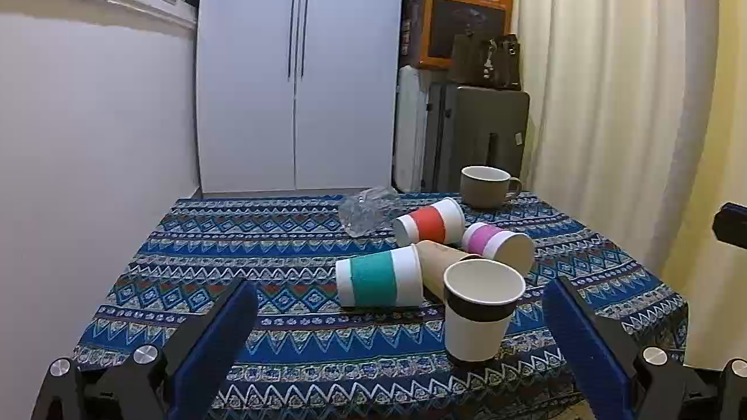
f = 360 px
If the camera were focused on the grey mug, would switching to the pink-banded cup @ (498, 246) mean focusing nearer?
Yes.
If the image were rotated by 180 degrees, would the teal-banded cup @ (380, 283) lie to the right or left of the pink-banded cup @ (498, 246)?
Right.
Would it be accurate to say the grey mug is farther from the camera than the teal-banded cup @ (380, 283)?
Yes.
